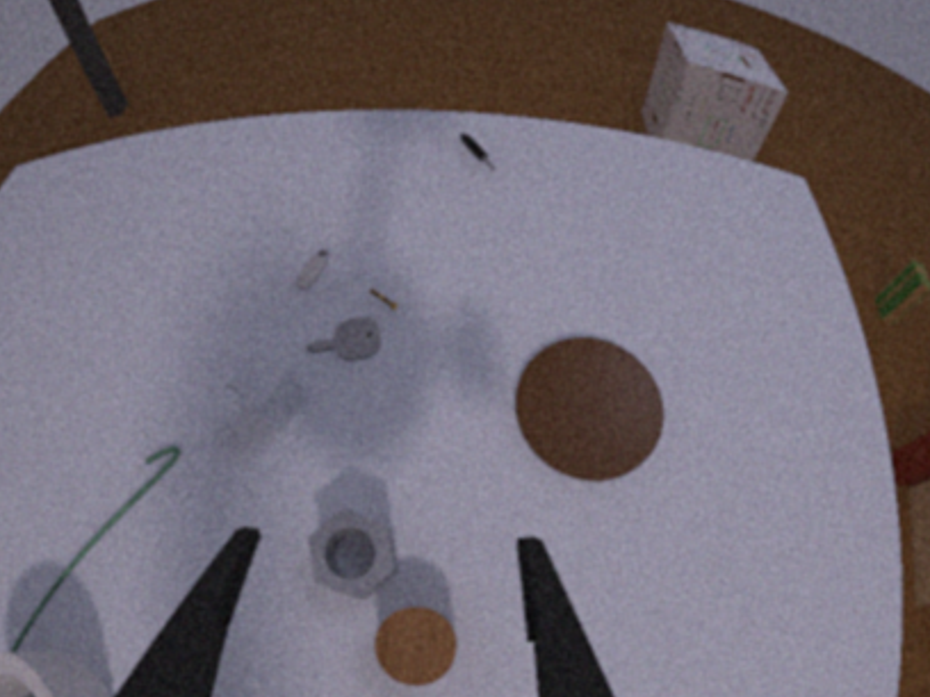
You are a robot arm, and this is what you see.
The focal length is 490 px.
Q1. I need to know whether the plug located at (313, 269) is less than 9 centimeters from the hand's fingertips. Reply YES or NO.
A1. NO

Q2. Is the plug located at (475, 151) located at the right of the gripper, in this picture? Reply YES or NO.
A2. YES

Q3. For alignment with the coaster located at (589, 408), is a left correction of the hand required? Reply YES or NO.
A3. NO

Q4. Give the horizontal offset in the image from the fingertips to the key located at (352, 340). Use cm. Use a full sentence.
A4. I need to move sideways to line up with the key located at (352, 340), and the move is 4.0 centimeters left.

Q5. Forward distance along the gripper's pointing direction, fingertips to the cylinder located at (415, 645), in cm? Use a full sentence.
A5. Looking down the gripper's axis, the fingertips are behind the cylinder located at (415, 645) by 1.1 centimeters.

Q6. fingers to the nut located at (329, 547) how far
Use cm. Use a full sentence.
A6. The nut located at (329, 547) is located 9.6 centimeters from the end effector's fingertips.

